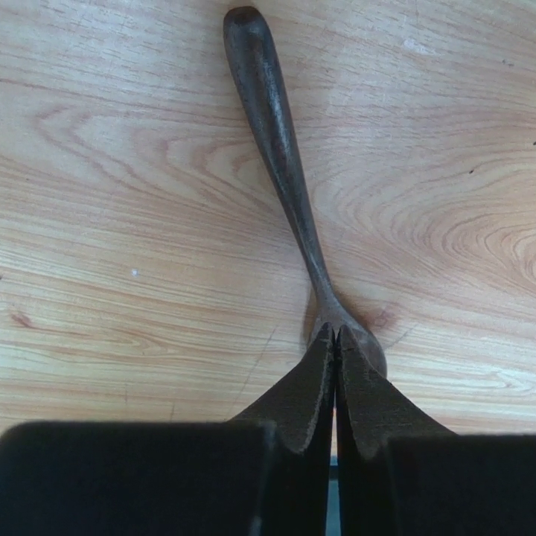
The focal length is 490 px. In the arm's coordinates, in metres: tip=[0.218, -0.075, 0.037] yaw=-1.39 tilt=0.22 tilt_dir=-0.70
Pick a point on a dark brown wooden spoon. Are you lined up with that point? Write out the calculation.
Dark brown wooden spoon: at (275, 123)
Going straight down, the gripper lands at: (322, 270)
Error right in the image ≈ -0.012 m
Error up in the image ≈ 0.057 m
Image right, in the arm's axes = (cos(yaw), sin(yaw)) = (cos(-1.39), sin(-1.39)) = (0.180, -0.984)
Image up, in the arm's axes = (-sin(yaw), cos(yaw)) = (0.984, 0.180)
Move = error right × image right + error up × image up = -0.012 × (0.180, -0.984) + 0.057 × (0.984, 0.180) = (0.054, 0.022) m
Goal = tip + move = (0.218, -0.075) + (0.054, 0.022) = (0.272, -0.053) m
Length of the move = √(0.054² + 0.022²) = 0.058 m
Lined up (within 0.02 m)? 0.058 ≥ 0.02, so no
